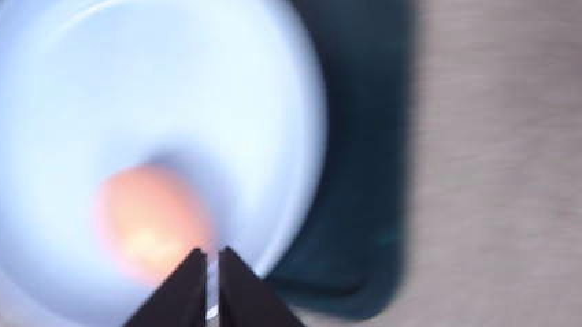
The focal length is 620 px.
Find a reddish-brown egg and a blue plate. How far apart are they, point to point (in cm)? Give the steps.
Reddish-brown egg: pixel (149, 220), depth ≈ 28.0 cm
Blue plate: pixel (76, 106), depth ≈ 33.5 cm
Difference across the image ≈ 7.0 cm
Depth difference = 33.5 - 28.0 = 5.5 cm
Total distance = √(difference across the image² + depth difference²) = √(7.0² + 5.5²) = 8.9 cm
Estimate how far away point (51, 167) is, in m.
0.334
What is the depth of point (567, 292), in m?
0.247
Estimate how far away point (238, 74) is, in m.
0.302
